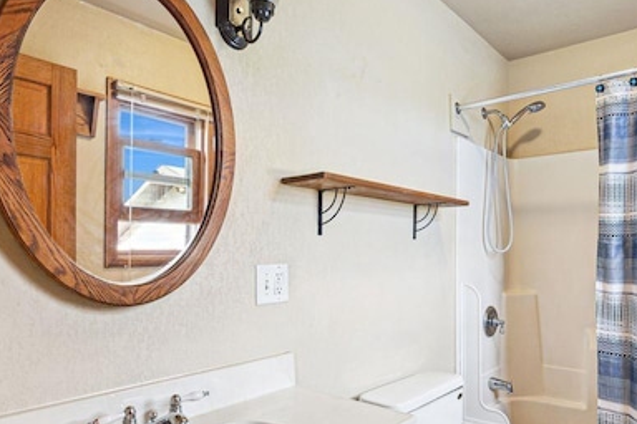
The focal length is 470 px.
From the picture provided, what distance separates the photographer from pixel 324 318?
158 cm

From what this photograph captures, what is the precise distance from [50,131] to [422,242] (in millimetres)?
1402

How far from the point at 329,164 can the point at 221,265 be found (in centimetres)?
53

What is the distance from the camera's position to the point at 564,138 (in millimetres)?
2576

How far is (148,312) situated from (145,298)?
0.04 metres

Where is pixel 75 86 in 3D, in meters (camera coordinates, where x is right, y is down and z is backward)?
(-0.51, -0.26, -1.14)

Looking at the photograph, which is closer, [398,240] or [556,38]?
[398,240]

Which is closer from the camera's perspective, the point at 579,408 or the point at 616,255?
the point at 616,255

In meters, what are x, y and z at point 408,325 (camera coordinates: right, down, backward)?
(0.39, 0.48, -1.92)

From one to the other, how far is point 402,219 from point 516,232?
1.15m

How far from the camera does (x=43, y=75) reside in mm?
1100

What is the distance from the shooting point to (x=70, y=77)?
44.6 inches

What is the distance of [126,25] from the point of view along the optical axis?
1.23 metres

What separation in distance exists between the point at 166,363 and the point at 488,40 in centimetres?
235

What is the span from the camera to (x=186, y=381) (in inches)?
48.1

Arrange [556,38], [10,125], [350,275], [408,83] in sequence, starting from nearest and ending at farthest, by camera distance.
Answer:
1. [10,125]
2. [350,275]
3. [408,83]
4. [556,38]

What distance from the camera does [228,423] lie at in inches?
46.1

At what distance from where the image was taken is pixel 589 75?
2.53 m

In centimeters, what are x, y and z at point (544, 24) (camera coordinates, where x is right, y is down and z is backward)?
(119, -98, -239)

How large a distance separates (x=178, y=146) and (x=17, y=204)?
373 mm

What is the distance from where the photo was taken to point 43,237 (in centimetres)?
105

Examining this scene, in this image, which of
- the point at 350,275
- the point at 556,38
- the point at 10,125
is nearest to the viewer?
the point at 10,125

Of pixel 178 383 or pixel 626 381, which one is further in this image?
pixel 626 381
